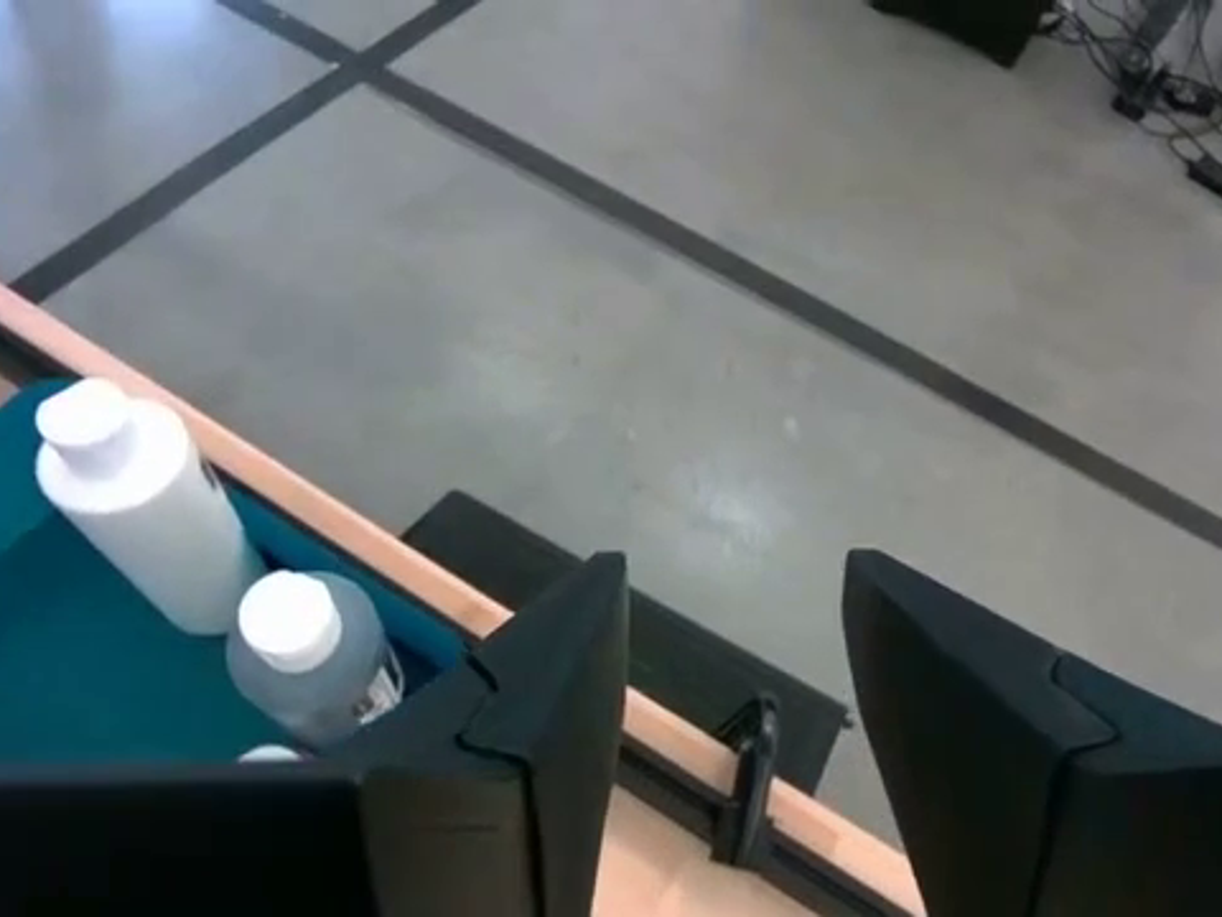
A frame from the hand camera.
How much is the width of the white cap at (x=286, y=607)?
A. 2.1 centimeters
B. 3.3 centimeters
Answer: B
